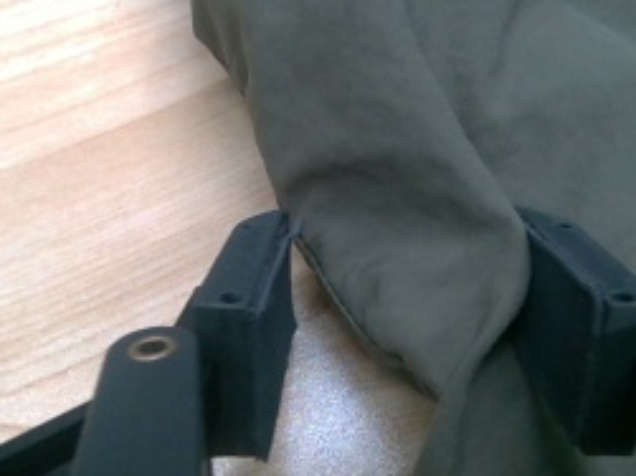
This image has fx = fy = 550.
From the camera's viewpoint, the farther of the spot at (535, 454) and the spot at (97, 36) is the spot at (97, 36).
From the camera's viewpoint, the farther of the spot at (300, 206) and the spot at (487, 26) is the spot at (487, 26).
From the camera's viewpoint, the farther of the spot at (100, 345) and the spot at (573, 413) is the spot at (100, 345).
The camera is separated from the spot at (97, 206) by 13 centimetres.
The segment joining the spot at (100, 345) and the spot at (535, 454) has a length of 9 centimetres.
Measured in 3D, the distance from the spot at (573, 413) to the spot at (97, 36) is 15 centimetres.
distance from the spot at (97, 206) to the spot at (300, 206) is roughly 6 centimetres
